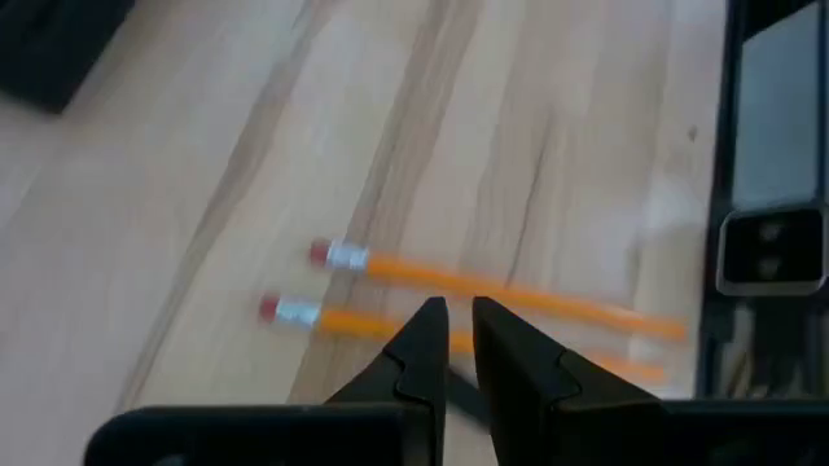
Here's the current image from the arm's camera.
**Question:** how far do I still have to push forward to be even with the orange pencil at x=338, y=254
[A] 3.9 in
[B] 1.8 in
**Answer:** [B] 1.8 in

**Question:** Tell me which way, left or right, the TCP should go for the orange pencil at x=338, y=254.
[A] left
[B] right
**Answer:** [A] left

